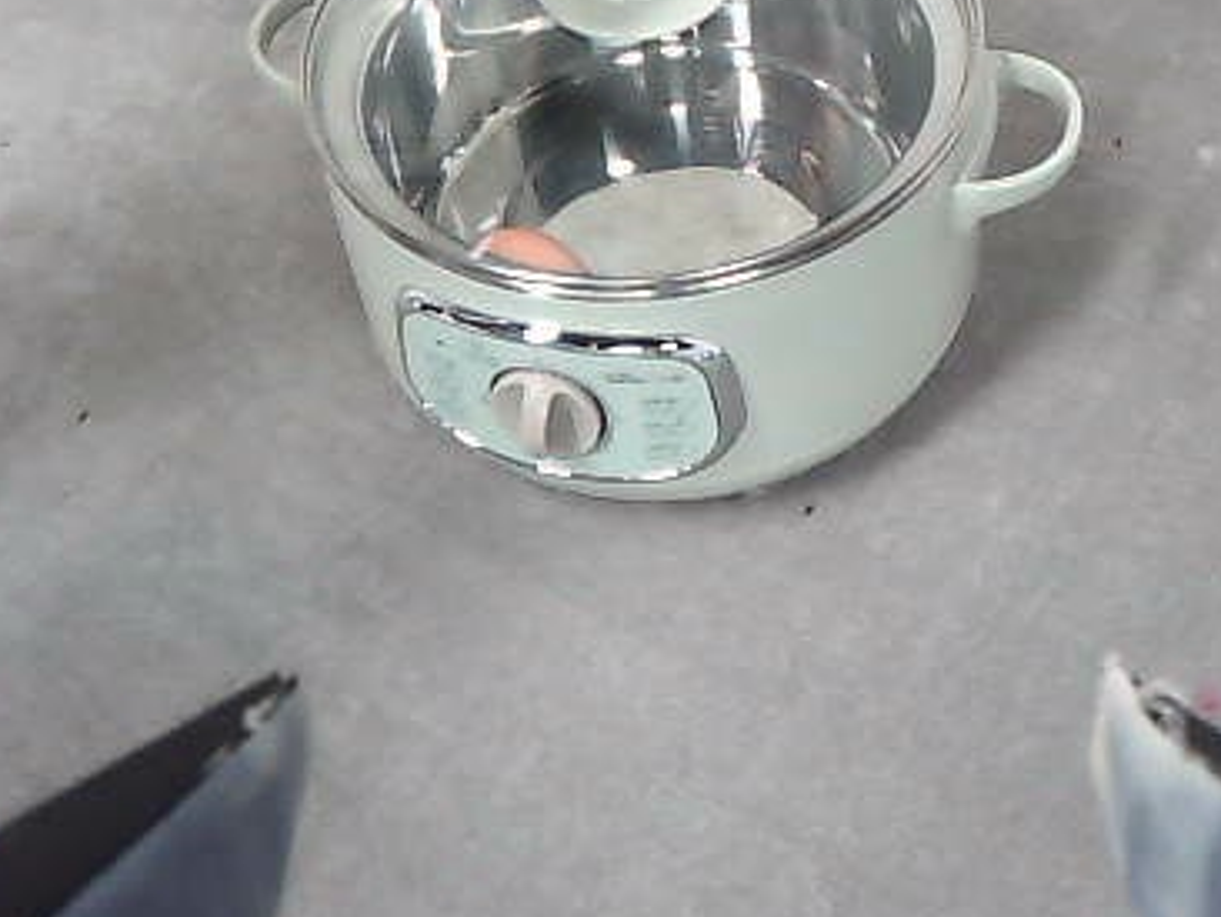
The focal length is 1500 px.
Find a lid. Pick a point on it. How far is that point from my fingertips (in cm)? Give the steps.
Where the fingertips would meet: pixel (729, 712), depth ~ 13.4 cm
Lid: pixel (758, 75), depth ~ 61.2 cm
Forward = object depth - fingertip depth = 61.2 - 13.4 = 47.8 cm
Right of the fingertips ~ 1.2 cm
Down from the fingertips ~ -16.8 cm
Distance = sqrt(forward**2 + right**2 + down**2) = sqrt(47.8**2 + 1.2**2 + (-16.8)**2) = 50.7 cm
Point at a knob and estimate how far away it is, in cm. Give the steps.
Pixel: (558, 425)
Edges: (495, 415), (602, 415)
Span in the image = 602 - 495 = 107 px
Physical span ~ 3.8 cm
Distance from the camera = focal length * physical span / span in the image = 1500 * 3.8 / 107 = 53.3 cm
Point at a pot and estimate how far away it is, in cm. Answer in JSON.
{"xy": [648, 95], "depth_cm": 62.6}
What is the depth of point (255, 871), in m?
0.114
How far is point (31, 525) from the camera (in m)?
0.587
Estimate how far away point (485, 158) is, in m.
0.610
